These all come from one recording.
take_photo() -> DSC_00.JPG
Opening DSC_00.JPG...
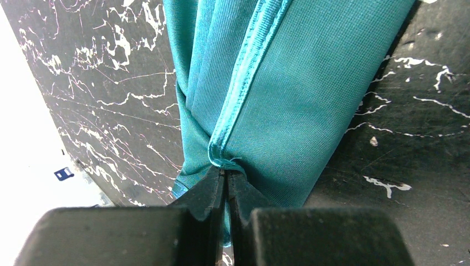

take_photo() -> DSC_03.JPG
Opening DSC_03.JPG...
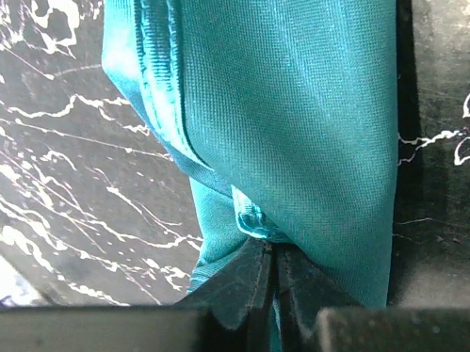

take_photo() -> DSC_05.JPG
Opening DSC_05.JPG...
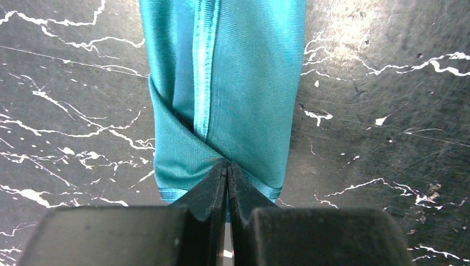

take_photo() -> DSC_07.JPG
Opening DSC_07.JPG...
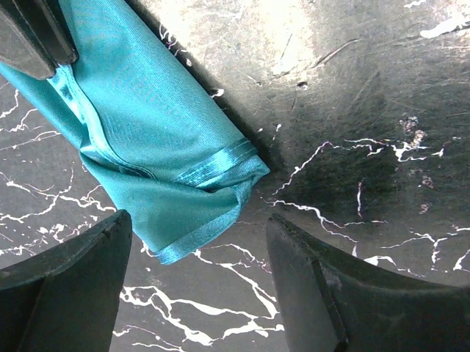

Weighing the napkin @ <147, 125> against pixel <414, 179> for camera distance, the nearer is pixel <414, 179>.
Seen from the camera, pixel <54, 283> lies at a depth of 7cm.
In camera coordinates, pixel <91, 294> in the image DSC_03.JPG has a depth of 32cm.
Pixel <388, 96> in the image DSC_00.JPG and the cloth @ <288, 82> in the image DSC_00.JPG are 4cm apart.
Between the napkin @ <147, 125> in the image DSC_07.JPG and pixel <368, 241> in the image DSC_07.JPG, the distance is 12cm.
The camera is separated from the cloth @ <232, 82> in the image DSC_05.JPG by 12cm.
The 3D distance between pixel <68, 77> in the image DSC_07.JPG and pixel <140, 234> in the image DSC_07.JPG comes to 9cm.
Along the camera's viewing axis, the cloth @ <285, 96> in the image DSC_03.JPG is 10cm out.
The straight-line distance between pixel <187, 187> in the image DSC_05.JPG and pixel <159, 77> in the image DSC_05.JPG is 7cm.
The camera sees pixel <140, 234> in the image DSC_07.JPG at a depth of 17cm.
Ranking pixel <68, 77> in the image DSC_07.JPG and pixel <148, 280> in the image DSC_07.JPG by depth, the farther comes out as pixel <148, 280> in the image DSC_07.JPG.
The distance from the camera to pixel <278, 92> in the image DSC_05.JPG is 12cm.
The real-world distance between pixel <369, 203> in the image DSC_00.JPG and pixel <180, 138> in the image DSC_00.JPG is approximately 13cm.
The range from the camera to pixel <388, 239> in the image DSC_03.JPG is 11cm.
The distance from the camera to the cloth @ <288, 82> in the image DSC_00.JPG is 9cm.
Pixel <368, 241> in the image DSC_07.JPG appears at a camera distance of 15cm.
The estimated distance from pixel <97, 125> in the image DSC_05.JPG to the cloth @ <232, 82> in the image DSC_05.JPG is 11cm.
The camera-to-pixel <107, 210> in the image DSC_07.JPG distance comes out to 21cm.
